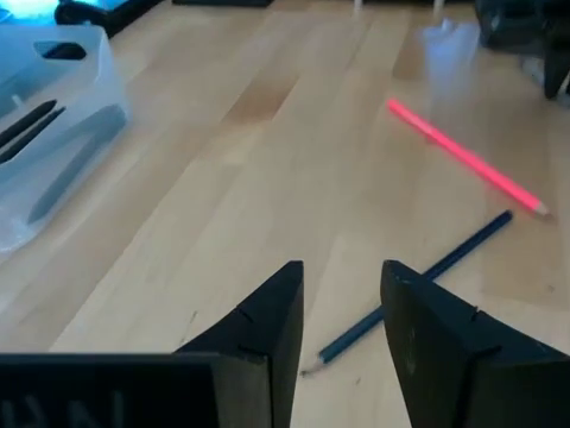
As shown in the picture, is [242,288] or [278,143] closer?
[242,288]

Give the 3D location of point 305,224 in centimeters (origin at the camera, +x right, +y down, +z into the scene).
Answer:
(1.5, 0.7, 27.1)

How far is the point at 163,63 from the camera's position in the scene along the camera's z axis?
1.524 ft

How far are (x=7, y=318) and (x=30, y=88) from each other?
0.273m

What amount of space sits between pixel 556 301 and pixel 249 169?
23.0cm

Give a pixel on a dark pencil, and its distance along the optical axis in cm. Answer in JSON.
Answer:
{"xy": [469, 245], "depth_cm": 23.9}

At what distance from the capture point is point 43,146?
11.20 inches

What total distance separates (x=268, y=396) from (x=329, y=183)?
0.788ft

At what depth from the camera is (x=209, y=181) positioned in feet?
1.028

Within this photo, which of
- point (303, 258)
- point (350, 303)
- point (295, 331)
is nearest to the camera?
point (295, 331)

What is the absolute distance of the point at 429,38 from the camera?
434 mm

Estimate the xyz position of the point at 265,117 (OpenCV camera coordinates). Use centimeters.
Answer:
(-1.8, -9.1, 36.6)

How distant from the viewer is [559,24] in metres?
0.259

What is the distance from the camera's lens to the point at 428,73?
1.266ft

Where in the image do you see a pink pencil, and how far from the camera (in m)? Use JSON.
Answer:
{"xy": [464, 156], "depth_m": 0.296}

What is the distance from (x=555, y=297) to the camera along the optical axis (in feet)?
0.689

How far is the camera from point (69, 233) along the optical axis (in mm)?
293

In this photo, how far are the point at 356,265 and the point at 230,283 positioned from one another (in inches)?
3.17

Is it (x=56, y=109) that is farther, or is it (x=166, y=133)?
(x=56, y=109)
